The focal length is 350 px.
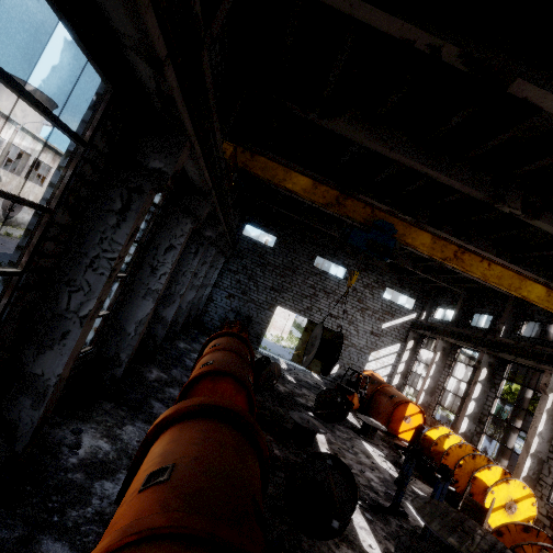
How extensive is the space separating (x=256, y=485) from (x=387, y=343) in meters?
26.0

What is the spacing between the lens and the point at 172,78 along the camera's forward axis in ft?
14.1

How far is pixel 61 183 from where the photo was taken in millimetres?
4908

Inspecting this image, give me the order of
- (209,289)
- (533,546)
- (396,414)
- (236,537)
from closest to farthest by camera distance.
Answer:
(236,537) → (533,546) → (396,414) → (209,289)

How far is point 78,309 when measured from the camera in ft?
18.6

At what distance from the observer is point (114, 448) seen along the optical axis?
793cm

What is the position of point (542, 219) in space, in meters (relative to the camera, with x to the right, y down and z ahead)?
(8.42, -1.81, 11.19)

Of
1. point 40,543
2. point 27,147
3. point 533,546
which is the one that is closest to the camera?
point 40,543

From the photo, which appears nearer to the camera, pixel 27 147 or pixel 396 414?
pixel 396 414

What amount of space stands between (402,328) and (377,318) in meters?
2.21

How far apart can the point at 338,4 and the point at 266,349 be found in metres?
29.1

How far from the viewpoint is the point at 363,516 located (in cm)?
1021

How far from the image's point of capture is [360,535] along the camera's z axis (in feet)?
30.2

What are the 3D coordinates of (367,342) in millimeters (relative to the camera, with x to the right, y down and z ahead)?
(7429, 5383, 29308)

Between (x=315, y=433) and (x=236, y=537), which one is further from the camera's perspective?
(x=315, y=433)

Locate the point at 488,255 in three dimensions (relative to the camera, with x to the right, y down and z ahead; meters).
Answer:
(9.55, -1.00, 15.96)

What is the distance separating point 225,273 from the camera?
28.3 metres

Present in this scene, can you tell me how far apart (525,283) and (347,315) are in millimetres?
17061

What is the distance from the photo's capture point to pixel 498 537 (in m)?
9.46

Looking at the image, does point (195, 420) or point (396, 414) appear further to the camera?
point (396, 414)

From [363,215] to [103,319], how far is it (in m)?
8.74

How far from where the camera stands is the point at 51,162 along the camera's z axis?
3893 centimetres

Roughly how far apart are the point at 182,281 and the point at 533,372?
19.1 metres
